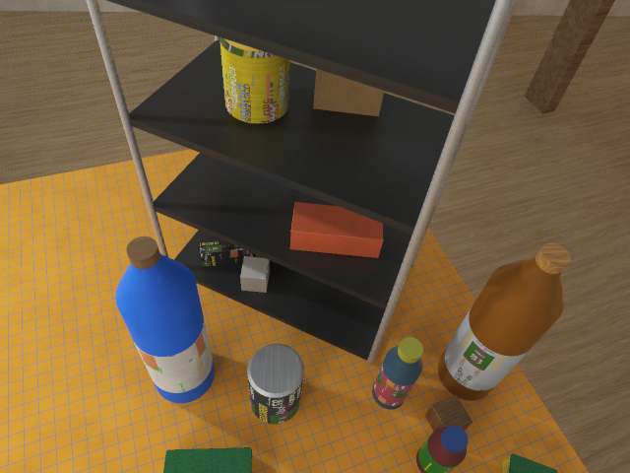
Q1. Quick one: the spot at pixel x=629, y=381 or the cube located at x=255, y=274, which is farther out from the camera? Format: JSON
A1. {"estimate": "spot at pixel x=629, y=381"}

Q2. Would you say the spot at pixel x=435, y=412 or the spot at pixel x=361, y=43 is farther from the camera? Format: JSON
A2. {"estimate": "spot at pixel x=435, y=412"}

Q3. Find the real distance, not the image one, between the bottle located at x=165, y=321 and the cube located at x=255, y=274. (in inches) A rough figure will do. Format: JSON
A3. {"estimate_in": 11}

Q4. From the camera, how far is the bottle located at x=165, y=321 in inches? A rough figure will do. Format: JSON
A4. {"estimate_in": 21}

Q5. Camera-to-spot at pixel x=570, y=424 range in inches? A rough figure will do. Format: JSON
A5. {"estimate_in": 56}

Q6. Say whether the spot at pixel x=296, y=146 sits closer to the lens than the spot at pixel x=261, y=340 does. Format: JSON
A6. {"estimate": true}

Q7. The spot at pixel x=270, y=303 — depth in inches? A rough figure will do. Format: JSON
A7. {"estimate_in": 32}

